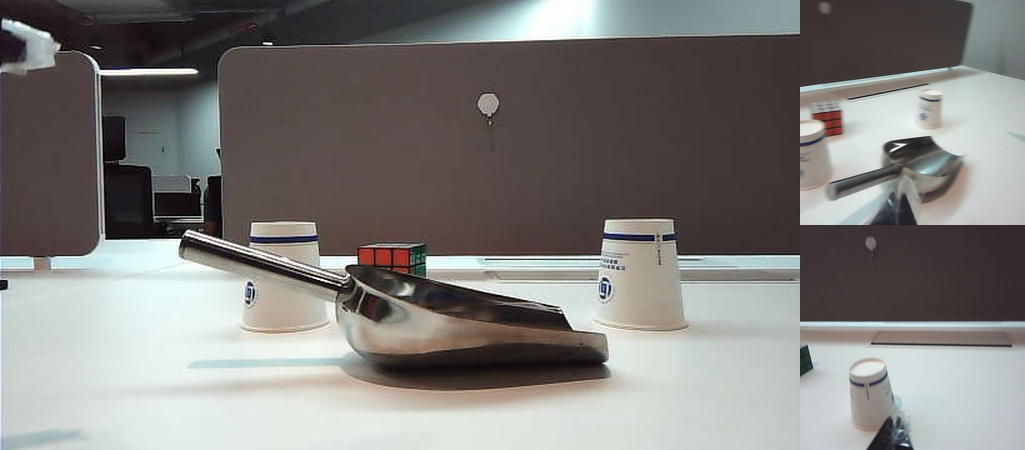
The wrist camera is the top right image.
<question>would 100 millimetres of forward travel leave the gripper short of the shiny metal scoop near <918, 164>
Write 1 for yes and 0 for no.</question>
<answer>1</answer>
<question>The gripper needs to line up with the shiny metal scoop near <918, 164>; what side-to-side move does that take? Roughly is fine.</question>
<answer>right 9 millimetres</answer>
